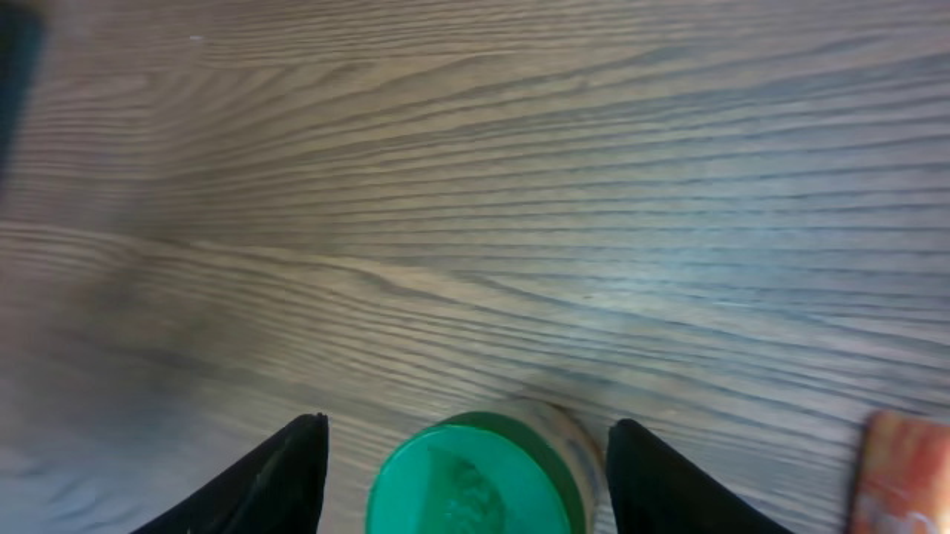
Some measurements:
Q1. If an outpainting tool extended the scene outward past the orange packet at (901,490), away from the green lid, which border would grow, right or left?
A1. Right

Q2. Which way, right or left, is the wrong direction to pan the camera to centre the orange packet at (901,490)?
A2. Left

